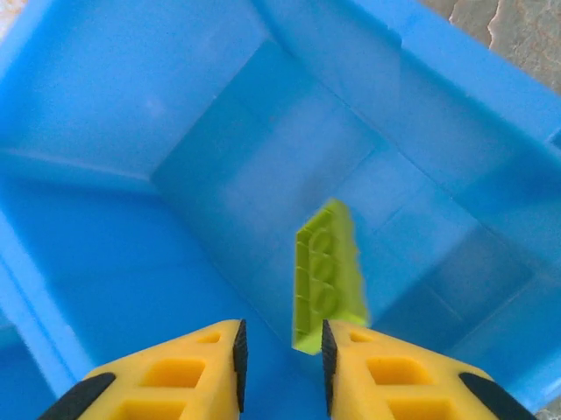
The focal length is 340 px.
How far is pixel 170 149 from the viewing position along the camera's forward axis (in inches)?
9.25

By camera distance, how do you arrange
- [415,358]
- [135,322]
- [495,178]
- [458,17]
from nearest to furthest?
[415,358]
[495,178]
[135,322]
[458,17]

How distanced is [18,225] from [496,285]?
0.701 feet

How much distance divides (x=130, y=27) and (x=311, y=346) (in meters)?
0.159

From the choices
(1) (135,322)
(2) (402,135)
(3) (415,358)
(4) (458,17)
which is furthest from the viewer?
(4) (458,17)

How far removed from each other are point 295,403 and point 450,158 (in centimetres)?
14.1

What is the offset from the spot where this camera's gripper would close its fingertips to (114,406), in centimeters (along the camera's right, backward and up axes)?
(-2.7, 3.9, 0.3)

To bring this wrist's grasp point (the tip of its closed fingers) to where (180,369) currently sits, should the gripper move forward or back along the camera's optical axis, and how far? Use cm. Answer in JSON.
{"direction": "back", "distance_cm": 2.2}

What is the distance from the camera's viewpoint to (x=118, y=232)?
6.75 inches

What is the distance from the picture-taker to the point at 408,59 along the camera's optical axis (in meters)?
0.092

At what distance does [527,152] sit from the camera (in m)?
0.082

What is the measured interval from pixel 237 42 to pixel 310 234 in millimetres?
125

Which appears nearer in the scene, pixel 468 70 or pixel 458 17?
pixel 468 70

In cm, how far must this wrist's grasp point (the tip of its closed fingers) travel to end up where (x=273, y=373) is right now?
10.3

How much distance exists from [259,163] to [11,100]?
124 millimetres

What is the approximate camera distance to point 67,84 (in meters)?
0.156

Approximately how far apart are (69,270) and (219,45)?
0.143m

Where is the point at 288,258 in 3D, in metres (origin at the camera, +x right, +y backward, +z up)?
(0.003, -0.206, -0.031)

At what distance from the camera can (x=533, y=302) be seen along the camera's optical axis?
0.520ft

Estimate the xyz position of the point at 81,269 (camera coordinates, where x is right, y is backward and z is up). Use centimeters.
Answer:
(-8.0, -13.4, -2.5)

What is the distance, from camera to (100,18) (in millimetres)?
145

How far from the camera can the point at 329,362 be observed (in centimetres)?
8.4

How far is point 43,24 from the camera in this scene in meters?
0.133

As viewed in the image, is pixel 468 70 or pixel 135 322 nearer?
pixel 468 70

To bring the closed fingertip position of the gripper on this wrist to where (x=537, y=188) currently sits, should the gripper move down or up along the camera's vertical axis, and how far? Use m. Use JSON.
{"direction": "up", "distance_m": 0.040}

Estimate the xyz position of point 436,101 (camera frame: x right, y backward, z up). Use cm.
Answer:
(4.4, -9.9, 3.1)

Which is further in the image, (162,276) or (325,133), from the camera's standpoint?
(325,133)
